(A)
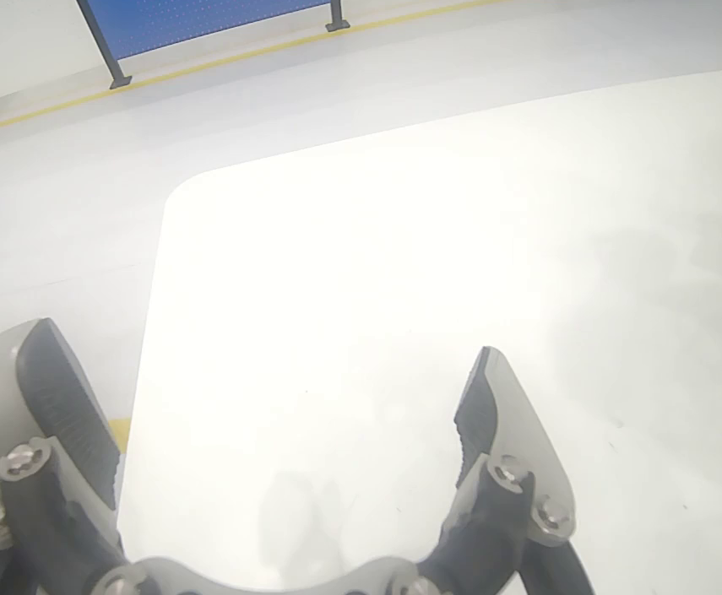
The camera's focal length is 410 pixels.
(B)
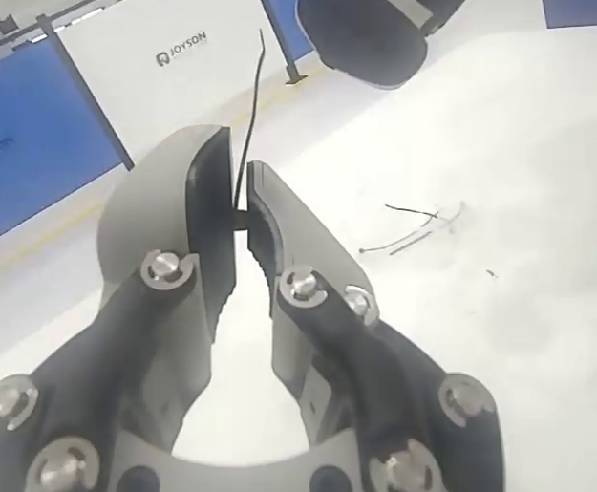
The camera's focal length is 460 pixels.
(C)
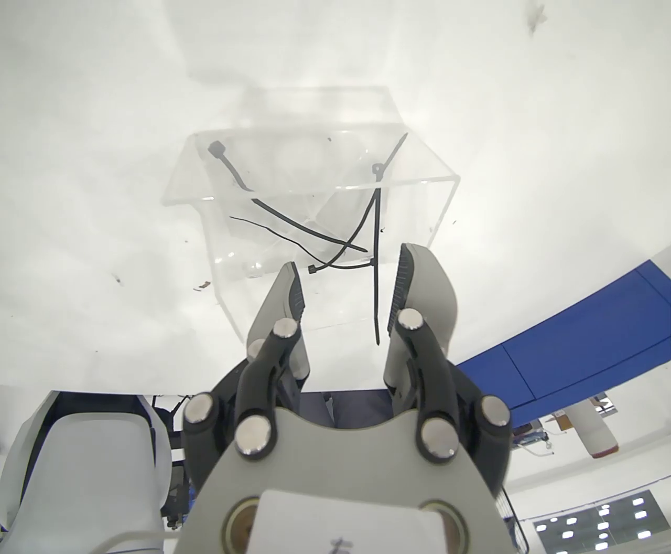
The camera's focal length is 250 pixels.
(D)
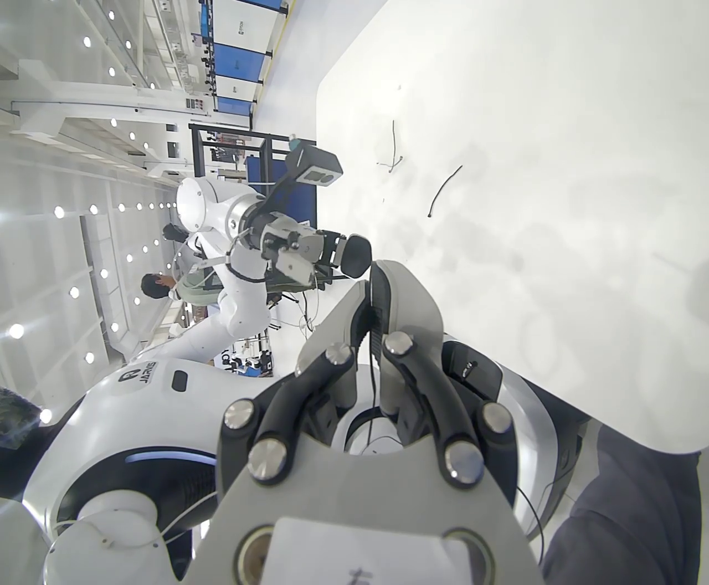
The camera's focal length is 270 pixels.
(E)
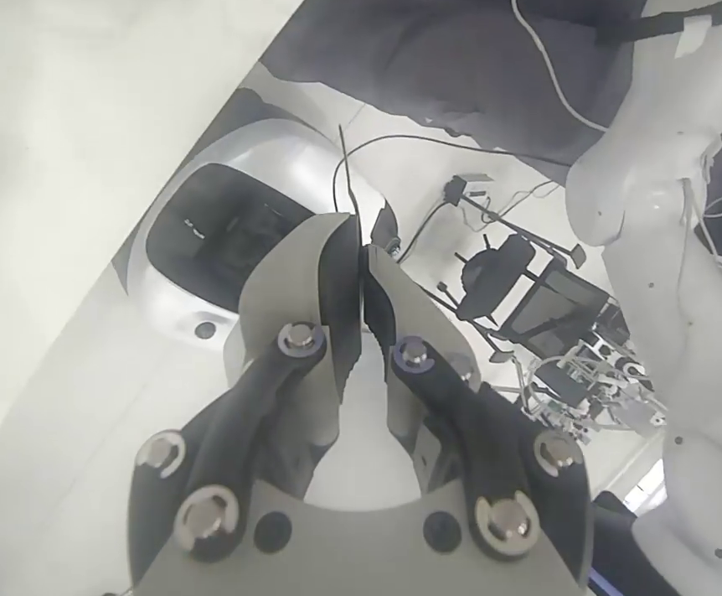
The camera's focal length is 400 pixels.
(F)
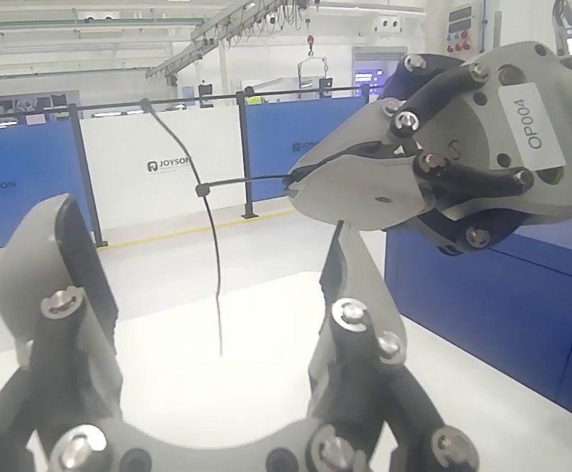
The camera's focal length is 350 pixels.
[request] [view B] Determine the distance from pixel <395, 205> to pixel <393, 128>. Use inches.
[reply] Pixel <395, 205> and pixel <393, 128> sit about 7.7 inches from each other.
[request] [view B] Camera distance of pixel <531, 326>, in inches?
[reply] Measured from the camera, pixel <531, 326> is 13.9 inches away.
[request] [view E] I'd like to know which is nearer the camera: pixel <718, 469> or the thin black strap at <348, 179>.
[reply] Between pixel <718, 469> and the thin black strap at <348, 179>, the one closer to the camera is pixel <718, 469>.
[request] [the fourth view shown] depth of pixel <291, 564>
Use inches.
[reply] Seen from the camera, pixel <291, 564> lies at a depth of 1.7 inches.
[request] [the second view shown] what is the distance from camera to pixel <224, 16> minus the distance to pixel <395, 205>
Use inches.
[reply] How much farther pixel <224, 16> is than pixel <395, 205> from the camera: 98.2 inches.
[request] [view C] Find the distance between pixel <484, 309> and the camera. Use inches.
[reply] The camera is separated from pixel <484, 309> by 11.8 inches.
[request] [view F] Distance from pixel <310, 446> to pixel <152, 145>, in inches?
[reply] Measured point to point, pixel <152, 145> and pixel <310, 446> are 122.6 inches apart.
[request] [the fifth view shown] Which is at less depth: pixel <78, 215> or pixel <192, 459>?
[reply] Between pixel <78, 215> and pixel <192, 459>, the one more in the foreground is pixel <192, 459>.
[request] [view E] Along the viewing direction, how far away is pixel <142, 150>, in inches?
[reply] By my estimate, pixel <142, 150> is 12.9 inches from the camera.
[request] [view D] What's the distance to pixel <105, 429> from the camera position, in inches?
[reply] The range from the camera to pixel <105, 429> is 13.8 inches.
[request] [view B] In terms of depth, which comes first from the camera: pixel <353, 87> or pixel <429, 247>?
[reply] Looking at pixel <353, 87> and pixel <429, 247>, what sits nearer the lens is pixel <429, 247>.
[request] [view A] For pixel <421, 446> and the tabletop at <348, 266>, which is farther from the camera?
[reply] As for pixel <421, 446> and the tabletop at <348, 266>, the farther away is the tabletop at <348, 266>.
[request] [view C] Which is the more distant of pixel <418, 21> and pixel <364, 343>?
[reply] From the camera's viewpoint, the farther of pixel <418, 21> and pixel <364, 343> is pixel <364, 343>.
